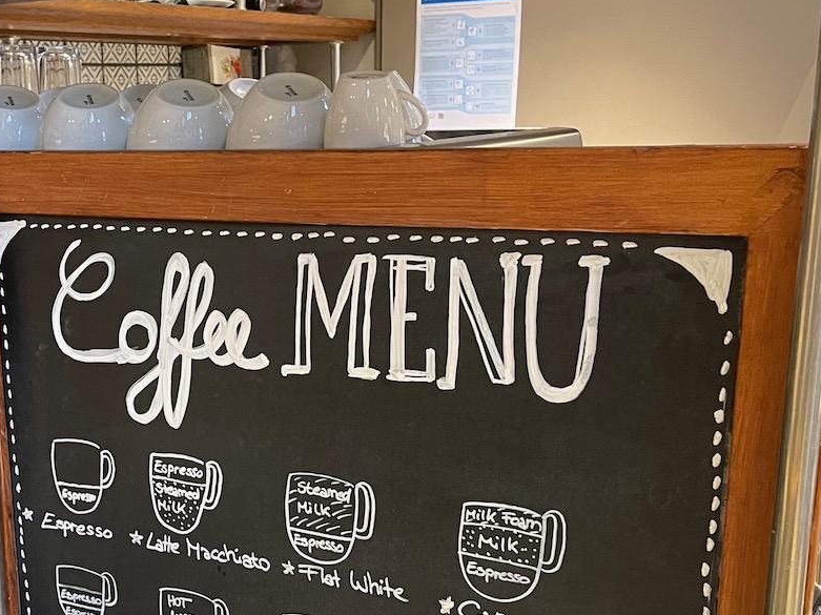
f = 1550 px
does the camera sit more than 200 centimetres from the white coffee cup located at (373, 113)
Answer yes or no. No
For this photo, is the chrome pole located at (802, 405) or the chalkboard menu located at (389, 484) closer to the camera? chrome pole
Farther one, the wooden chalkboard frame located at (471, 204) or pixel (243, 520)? pixel (243, 520)
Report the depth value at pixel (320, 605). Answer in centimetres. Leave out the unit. 139.1
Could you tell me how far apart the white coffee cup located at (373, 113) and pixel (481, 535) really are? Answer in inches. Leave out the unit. 15.4
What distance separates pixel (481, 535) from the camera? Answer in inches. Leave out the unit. 50.3
